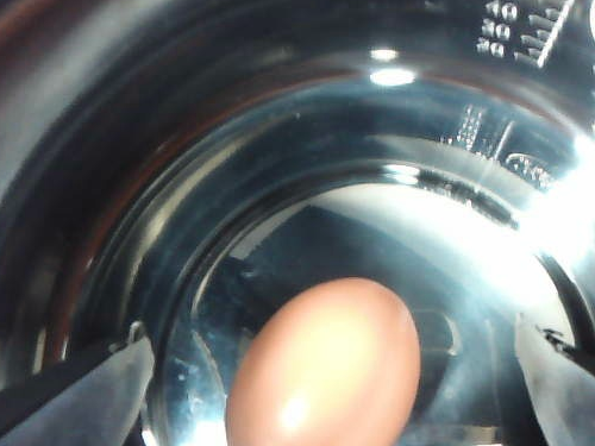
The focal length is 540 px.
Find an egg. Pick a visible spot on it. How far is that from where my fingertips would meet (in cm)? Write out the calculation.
Where the fingertips would meet: pixel (338, 338), depth ~ 13.4 cm
Egg: pixel (324, 393), depth ~ 11.6 cm
Ahead = object depth - fingertip depth = 11.6 - 13.4 = -1.8 cm
Right of the fingertips ~ -0.3 cm
Down from the fingertips ~ 0.8 cm
Total distance = sqrt(ahead**2 + right**2 + down**2) = sqrt((-1.8)**2 + (-0.3)**2 + 0.8**2) = 2.0 cm
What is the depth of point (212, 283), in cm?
18.1
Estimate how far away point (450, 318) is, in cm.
17.7
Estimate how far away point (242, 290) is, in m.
0.179
